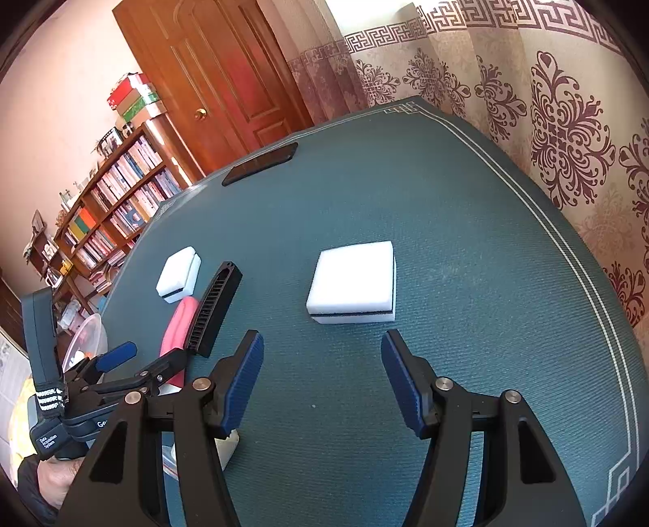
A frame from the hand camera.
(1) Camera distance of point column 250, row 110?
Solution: Around 1087 millimetres.
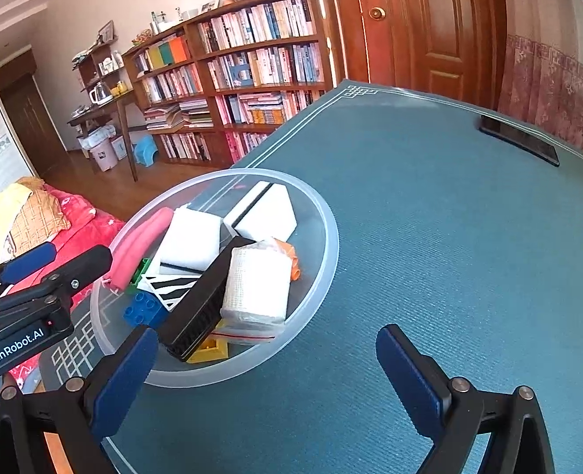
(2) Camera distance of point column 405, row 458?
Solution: Around 110 millimetres.
